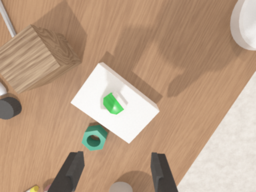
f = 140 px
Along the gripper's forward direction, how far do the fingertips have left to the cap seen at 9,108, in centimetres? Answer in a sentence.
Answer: In the pointing direction, the distance still to close between the jaws and the cap seen at 9,108 is 9.3 centimetres.
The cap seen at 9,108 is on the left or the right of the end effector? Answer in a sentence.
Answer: To center on the cap seen at 9,108, the arm must translate left.
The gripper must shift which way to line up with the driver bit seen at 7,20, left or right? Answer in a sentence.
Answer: The side of the gripper that the driver bit seen at 7,20 is on is the left.
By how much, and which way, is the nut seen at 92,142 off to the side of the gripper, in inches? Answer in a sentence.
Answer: In the left-right direction, the nut seen at 92,142 is displaced from the claw by 2.2 inches left.
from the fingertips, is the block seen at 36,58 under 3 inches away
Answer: no
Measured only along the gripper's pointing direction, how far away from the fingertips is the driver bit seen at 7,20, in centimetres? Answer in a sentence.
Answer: Projected onto the approach axis, the distance from the fingertips to the driver bit seen at 7,20 comes to 10.8 centimetres.
